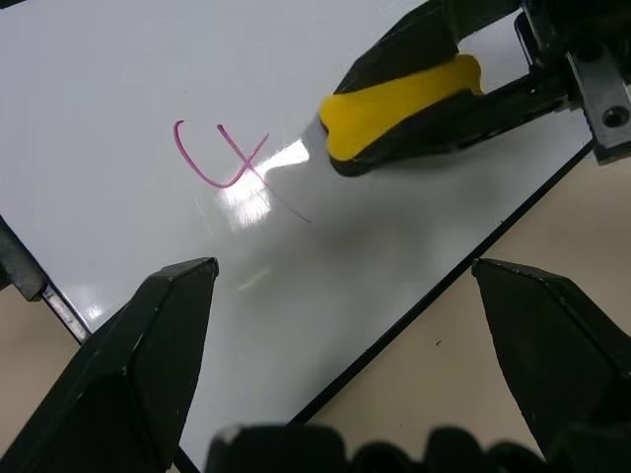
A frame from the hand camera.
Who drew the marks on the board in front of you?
I can't tell from the photo who drew them.
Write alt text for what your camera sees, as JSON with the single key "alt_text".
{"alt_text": "A black gripper holds a yellow object over a glossy white board with pink marker strokes on it."}
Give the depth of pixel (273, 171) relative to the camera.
Approx. 0.164 m.
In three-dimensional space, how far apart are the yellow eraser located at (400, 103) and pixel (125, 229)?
Approx. 0.117 m.
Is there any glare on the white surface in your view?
Yes, a bright reflection shines off the glossy surface near the pink marks.
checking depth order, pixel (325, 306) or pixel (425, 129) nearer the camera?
Pixel (425, 129).
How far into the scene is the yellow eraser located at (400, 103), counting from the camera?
Approx. 0.157 m.
